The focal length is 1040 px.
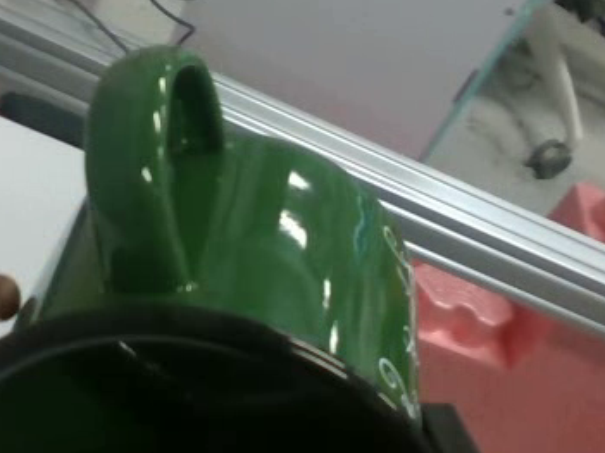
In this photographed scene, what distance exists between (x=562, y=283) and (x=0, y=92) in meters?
0.524

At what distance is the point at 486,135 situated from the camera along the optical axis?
6.961 ft

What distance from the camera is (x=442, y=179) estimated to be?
3.097 ft

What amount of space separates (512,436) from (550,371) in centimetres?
11.0

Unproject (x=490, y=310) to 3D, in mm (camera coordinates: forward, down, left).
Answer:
(1087, 87, -193)

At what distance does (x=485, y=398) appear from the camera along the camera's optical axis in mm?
1122

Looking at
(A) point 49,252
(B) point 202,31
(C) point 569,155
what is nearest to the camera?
(A) point 49,252

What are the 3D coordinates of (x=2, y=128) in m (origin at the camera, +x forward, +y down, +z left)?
(0.673, -0.064, 0.195)

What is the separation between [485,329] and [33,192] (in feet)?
1.907

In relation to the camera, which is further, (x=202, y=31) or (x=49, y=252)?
(x=202, y=31)

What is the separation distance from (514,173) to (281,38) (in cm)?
112.6

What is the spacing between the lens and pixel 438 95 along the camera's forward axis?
3.477ft

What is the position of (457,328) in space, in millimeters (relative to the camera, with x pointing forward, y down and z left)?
(1083, 105, -159)

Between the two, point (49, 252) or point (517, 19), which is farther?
point (517, 19)

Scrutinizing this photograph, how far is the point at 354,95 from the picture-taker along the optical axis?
3.487 ft

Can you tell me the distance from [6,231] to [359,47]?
0.509m

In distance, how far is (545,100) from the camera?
231.3cm

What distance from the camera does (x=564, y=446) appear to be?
3.802ft

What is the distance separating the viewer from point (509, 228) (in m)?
0.936

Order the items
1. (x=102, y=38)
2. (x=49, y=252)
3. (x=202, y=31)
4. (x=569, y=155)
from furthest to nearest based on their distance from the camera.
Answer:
1. (x=569, y=155)
2. (x=202, y=31)
3. (x=102, y=38)
4. (x=49, y=252)

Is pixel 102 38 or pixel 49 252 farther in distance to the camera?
pixel 102 38

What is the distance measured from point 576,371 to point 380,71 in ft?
1.199

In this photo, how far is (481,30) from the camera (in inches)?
40.25
